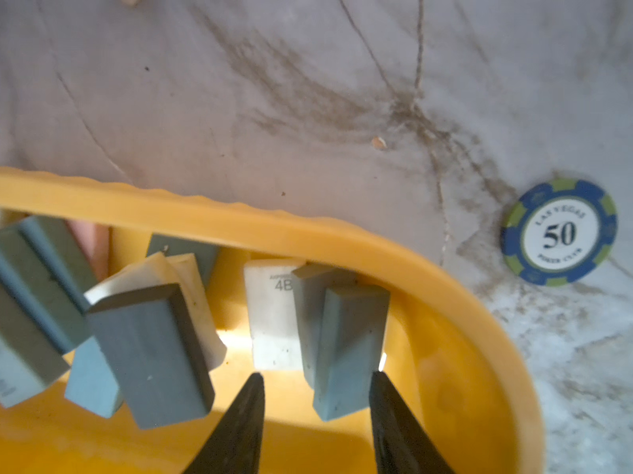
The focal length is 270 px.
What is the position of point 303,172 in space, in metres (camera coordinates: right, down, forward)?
(-0.005, -0.024, 0.106)

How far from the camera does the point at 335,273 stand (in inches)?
3.82

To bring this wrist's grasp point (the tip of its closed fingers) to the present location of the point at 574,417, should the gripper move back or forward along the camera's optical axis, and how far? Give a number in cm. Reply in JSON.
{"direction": "forward", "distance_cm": 2.7}

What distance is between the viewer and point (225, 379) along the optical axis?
130mm

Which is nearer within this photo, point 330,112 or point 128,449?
point 330,112

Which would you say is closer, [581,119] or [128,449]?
[581,119]

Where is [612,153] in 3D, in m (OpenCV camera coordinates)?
(0.106, -0.028, 0.094)

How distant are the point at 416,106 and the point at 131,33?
0.355 feet

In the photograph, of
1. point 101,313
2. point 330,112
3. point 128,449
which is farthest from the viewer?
point 128,449

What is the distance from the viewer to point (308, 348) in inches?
4.05

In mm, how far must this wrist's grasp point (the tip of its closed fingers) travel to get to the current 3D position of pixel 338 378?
7

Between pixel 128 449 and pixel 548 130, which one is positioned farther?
pixel 128 449

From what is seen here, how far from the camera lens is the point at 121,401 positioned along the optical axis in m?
0.133

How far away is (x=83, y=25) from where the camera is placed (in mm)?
100

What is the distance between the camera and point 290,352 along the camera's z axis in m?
0.111

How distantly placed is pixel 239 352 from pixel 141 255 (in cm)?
6.0

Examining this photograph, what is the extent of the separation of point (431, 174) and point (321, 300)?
0.061 m

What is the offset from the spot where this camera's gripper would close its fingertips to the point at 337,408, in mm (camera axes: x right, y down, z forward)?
(6, 9, 4)

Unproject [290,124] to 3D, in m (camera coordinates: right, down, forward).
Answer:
(-0.010, -0.040, 0.102)

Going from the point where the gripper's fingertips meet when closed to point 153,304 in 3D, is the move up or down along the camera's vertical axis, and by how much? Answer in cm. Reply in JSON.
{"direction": "up", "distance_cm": 3.2}

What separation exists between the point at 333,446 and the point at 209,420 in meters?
0.064

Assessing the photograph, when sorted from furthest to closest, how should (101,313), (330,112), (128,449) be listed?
(128,449)
(330,112)
(101,313)

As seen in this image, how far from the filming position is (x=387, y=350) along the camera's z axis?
4.52 inches

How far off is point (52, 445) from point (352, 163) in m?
0.209

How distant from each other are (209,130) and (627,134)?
0.152m

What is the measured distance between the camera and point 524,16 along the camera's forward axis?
0.087 metres

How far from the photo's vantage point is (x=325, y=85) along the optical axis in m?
0.097
